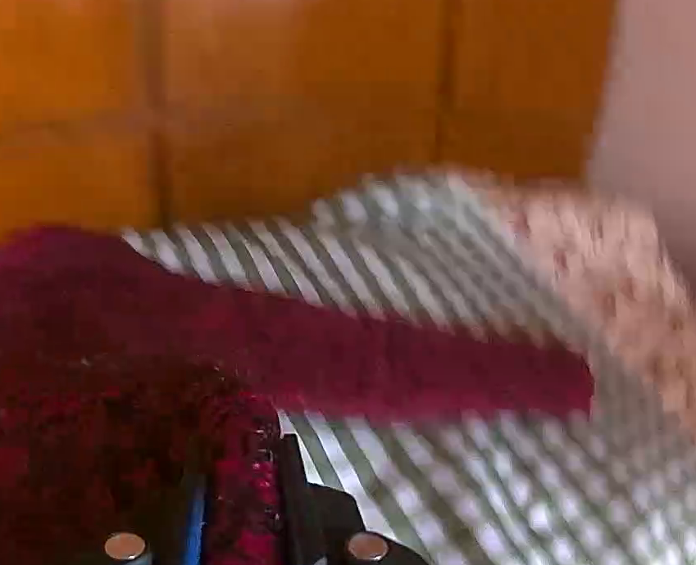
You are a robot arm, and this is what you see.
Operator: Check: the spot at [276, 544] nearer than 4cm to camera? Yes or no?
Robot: no
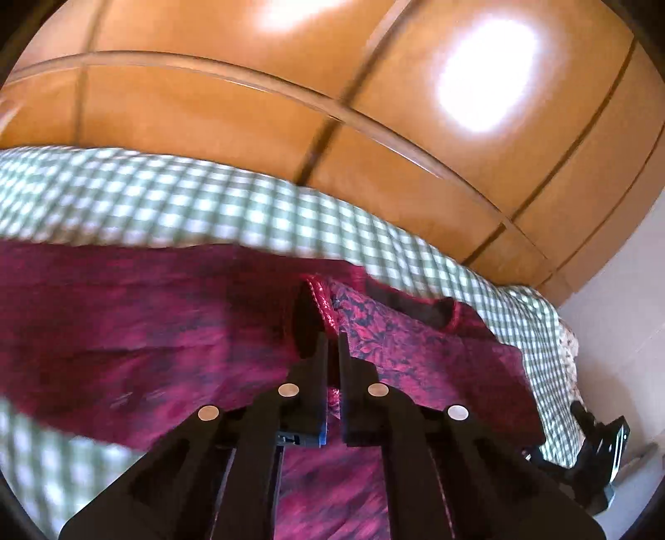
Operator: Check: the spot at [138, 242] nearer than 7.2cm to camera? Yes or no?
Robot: no
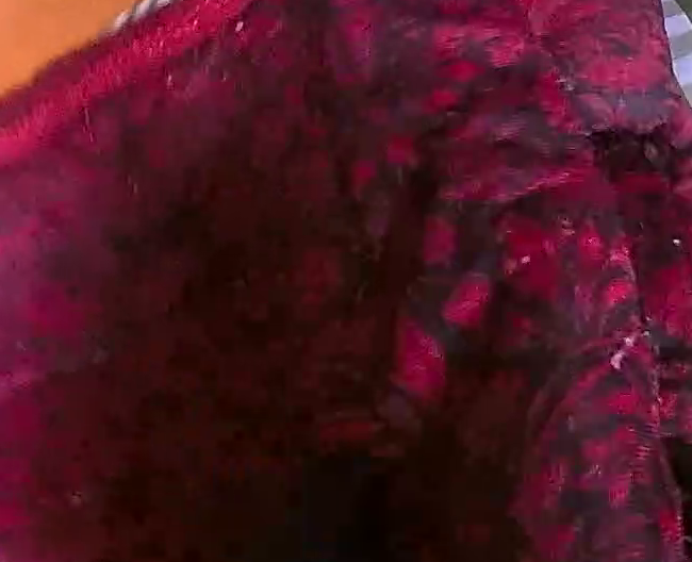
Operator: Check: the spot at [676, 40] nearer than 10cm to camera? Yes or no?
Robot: no
